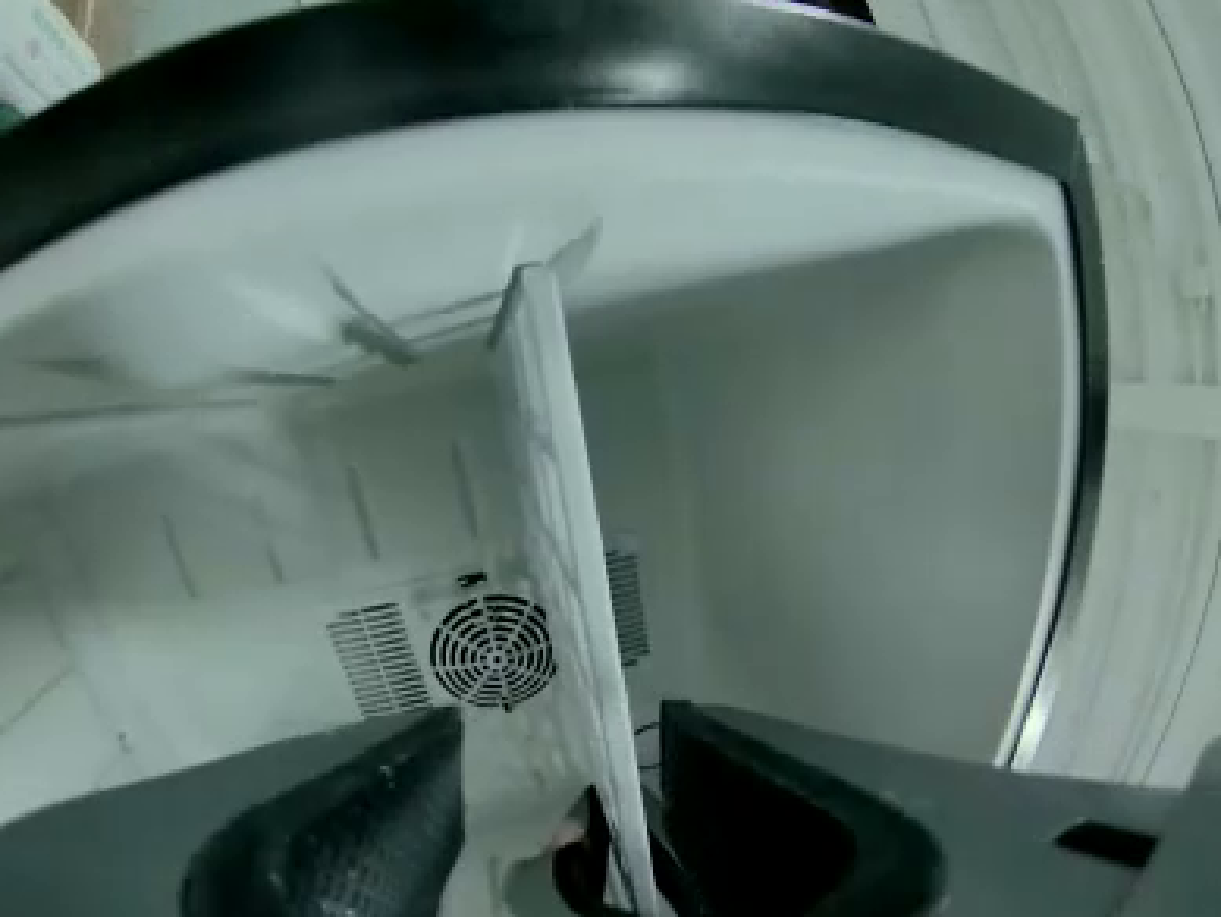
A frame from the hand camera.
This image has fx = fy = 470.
[INFO] width of the fan vent: 3.0 inches.
